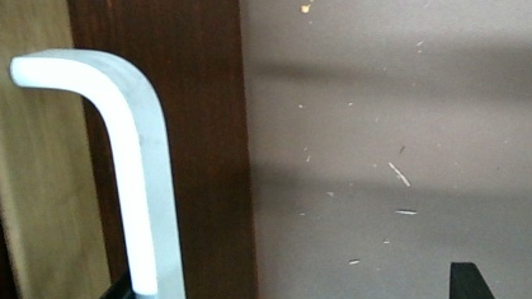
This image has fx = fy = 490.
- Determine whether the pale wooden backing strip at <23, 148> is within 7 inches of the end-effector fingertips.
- Yes.
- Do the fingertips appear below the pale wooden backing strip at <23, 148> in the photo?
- Yes.
